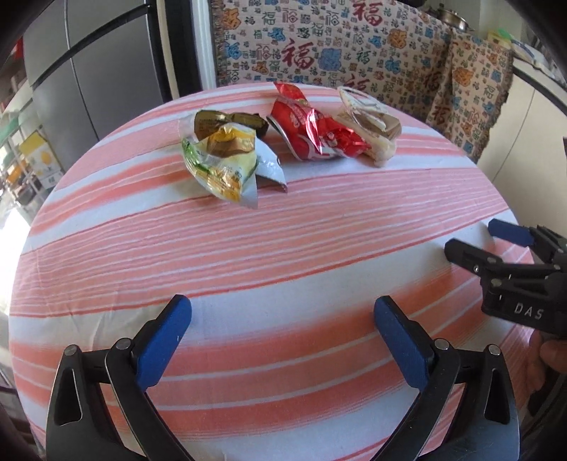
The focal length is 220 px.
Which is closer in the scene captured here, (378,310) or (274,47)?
(378,310)

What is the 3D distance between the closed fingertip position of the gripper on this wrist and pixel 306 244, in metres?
0.034

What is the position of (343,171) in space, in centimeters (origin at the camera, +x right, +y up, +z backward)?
(5.5, 5.7, -18.6)

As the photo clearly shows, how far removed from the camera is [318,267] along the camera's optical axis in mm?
129

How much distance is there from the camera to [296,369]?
94 millimetres

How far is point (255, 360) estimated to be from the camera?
0.314 feet

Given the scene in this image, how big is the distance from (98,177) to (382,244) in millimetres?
302

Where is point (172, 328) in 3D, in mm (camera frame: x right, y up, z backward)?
(-51, -44, -87)

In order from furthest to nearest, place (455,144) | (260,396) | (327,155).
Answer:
(455,144) > (327,155) > (260,396)

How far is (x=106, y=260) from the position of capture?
125mm

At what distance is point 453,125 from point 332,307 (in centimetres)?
101.5

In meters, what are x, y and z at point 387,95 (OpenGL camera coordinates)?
(0.445, 0.586, -0.707)

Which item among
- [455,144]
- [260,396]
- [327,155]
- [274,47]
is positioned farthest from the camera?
[455,144]

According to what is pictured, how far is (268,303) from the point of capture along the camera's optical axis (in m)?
0.115

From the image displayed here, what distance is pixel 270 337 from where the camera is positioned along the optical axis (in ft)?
0.341

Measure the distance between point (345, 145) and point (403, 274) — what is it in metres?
0.108

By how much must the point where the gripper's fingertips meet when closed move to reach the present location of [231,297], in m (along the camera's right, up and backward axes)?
(-0.028, 0.000, 0.014)

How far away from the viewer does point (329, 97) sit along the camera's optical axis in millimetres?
319

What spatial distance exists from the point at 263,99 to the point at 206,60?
513 mm

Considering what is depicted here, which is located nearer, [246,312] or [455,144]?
[246,312]

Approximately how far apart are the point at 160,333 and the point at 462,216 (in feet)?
0.830

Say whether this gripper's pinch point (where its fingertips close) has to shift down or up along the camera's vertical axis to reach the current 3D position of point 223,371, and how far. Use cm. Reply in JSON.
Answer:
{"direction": "down", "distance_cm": 3.4}

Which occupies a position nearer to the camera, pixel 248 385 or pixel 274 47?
pixel 248 385

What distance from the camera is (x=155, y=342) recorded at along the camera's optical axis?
2.79 inches

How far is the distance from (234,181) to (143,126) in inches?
10.28

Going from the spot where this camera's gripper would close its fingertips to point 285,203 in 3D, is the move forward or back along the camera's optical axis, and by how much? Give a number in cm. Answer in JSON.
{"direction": "forward", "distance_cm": 2.9}

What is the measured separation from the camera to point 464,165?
0.730ft
